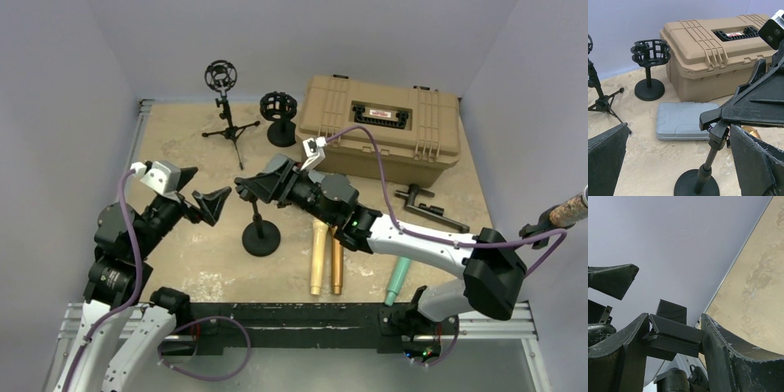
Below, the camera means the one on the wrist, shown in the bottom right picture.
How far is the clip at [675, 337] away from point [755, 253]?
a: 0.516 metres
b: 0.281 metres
a
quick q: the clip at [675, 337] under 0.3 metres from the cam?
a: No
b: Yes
b
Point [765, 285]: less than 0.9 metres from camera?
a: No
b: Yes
b
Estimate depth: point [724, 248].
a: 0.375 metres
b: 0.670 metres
b
